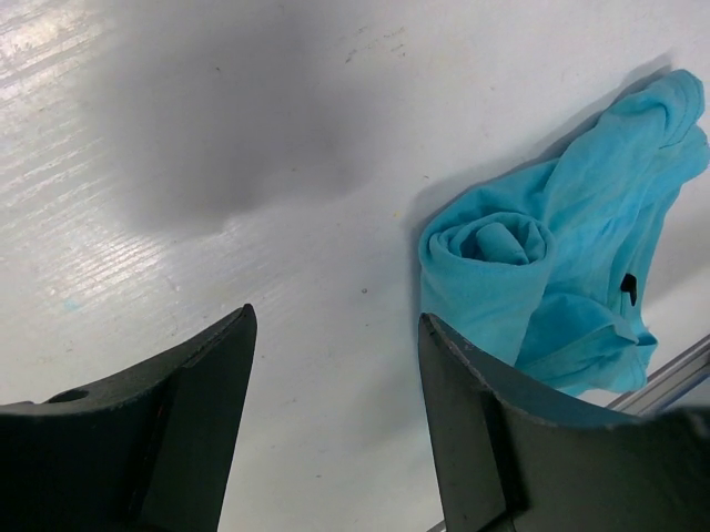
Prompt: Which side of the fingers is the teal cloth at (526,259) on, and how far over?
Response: Right 8.3 cm.

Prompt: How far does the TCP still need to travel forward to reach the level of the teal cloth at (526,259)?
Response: 4.6 cm.

